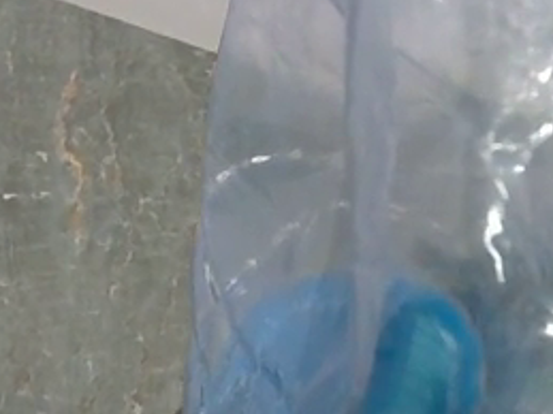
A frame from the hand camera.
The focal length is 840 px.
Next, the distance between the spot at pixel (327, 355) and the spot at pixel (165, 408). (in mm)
It's about 475 mm.
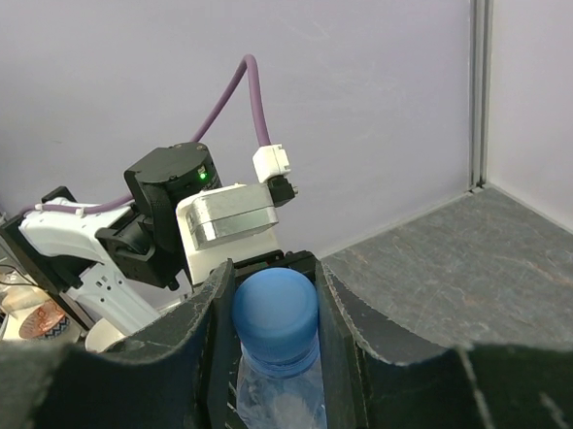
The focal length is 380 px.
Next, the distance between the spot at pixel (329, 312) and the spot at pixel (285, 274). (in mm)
It's about 36 mm.
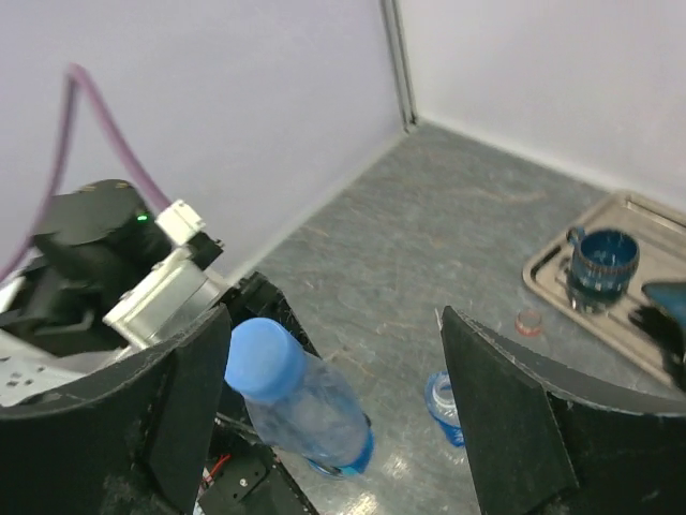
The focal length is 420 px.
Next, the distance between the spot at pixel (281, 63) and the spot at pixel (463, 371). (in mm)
It's about 759 mm.
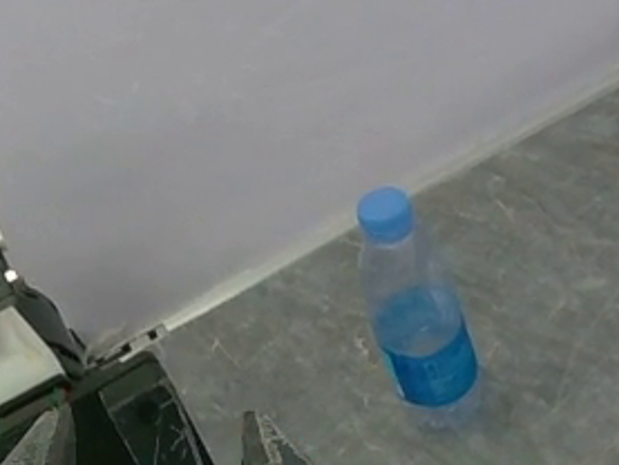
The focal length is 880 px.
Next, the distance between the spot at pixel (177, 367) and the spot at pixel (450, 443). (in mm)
It's about 264 mm.
